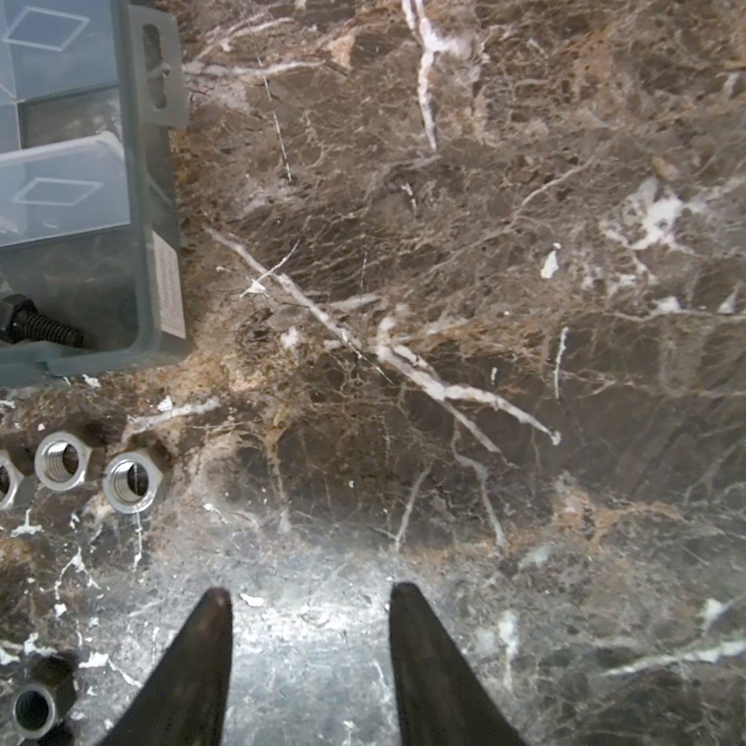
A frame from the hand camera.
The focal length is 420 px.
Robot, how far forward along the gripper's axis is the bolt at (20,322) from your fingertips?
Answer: 10.6 cm
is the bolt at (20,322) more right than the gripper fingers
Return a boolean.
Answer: false
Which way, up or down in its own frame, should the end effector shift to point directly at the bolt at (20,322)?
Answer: up
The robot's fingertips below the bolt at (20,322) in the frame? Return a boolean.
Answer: true
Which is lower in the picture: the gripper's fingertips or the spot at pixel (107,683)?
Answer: the spot at pixel (107,683)
